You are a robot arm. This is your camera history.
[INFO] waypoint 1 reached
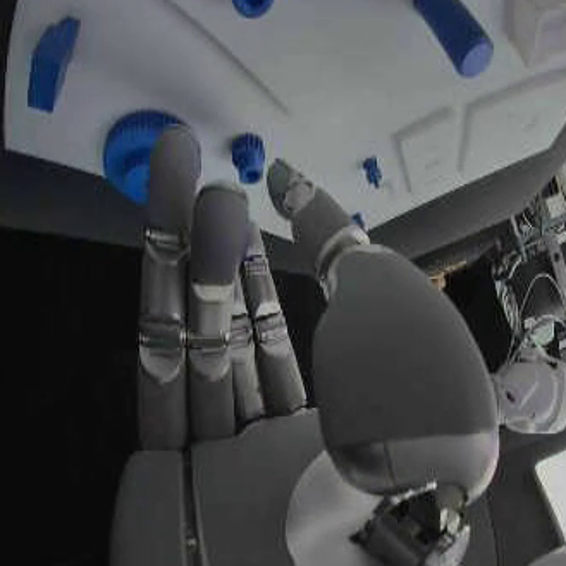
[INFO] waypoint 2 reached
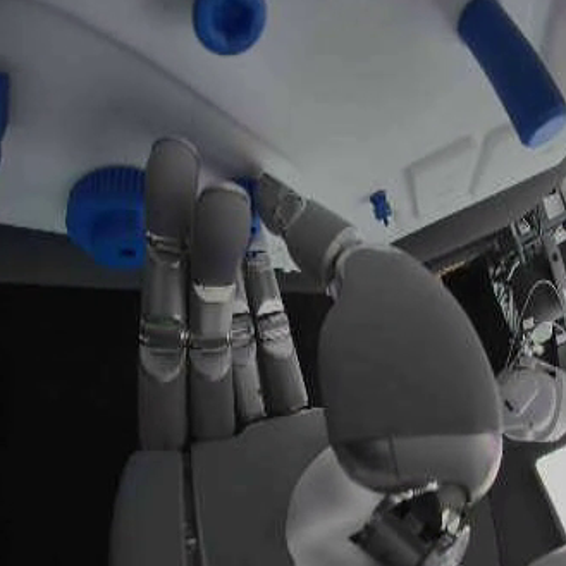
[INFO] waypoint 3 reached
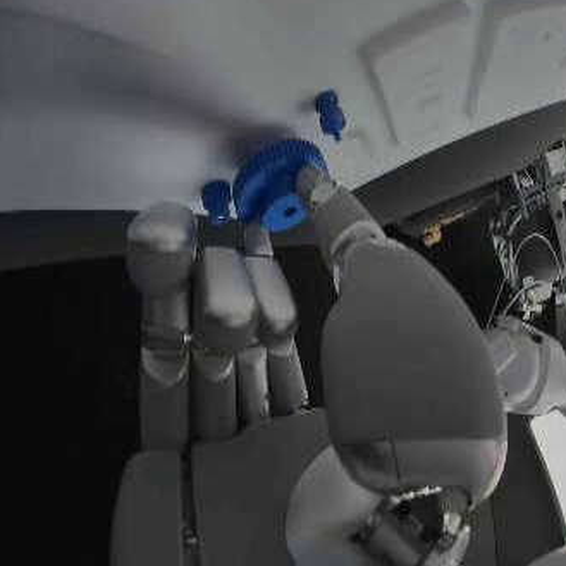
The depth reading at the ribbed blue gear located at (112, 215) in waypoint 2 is 0.090 m.
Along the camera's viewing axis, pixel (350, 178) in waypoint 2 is 0.138 m out.
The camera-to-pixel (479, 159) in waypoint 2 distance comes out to 0.129 m.
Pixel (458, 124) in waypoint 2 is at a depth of 0.098 m.
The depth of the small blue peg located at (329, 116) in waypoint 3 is 0.103 m.
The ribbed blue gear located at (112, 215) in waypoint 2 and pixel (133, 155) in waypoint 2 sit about 0.025 m from each other.
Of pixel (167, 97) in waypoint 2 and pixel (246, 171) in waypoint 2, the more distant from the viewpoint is pixel (246, 171) in waypoint 2.
